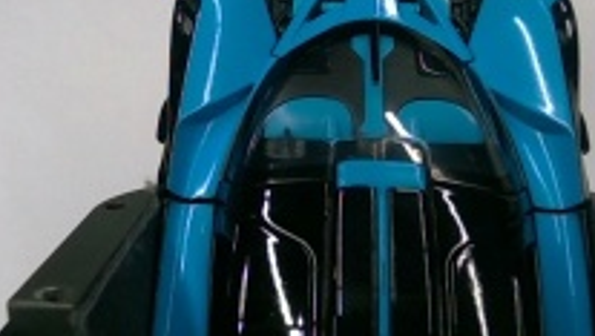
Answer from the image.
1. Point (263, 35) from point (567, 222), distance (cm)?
5.0
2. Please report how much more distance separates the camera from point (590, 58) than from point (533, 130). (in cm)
15.2
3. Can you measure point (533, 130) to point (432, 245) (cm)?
2.2
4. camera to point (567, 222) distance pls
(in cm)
8.0
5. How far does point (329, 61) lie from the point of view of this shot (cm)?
9.1
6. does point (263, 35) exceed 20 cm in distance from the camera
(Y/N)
N
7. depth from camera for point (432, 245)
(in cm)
7.9
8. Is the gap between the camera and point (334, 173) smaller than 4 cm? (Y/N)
N
